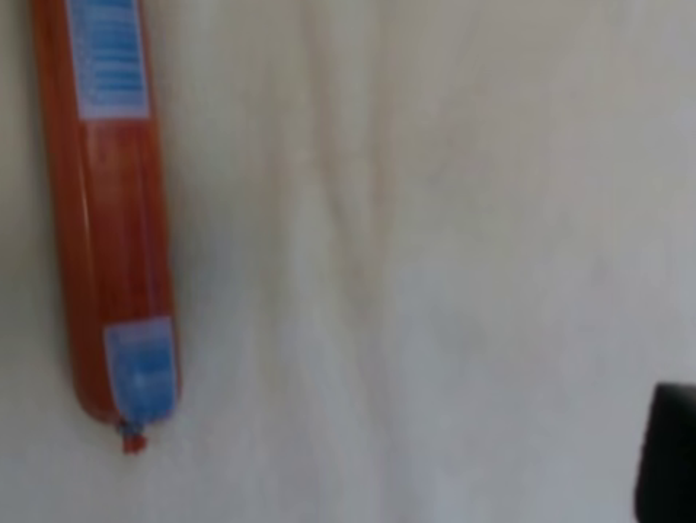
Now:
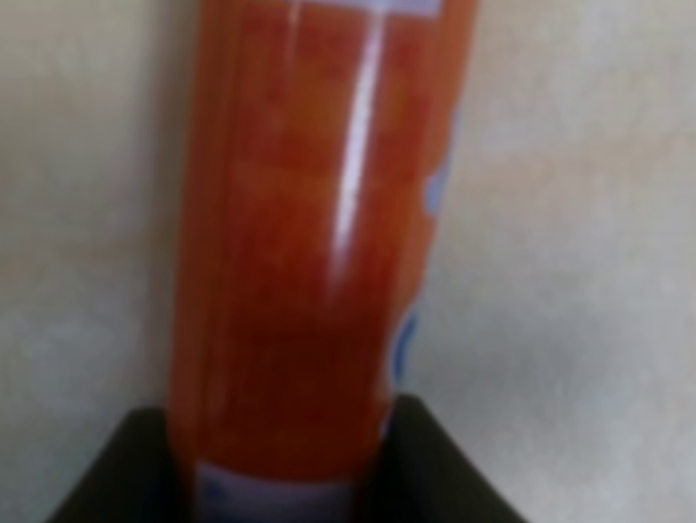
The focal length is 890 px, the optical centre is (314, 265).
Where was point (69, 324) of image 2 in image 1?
out of view
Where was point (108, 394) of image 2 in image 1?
out of view
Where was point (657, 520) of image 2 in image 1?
[259, 372]
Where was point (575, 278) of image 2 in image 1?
[196, 255]
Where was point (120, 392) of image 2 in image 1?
out of view
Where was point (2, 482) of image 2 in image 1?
out of view
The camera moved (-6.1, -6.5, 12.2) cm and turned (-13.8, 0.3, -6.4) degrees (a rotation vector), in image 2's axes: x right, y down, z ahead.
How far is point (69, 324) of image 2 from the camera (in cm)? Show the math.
In image 1: out of view, so can't triangulate
Depth ≈ 10.7 cm
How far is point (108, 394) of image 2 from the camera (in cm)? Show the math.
In image 1: out of view, so can't triangulate
Depth ≈ 11.0 cm
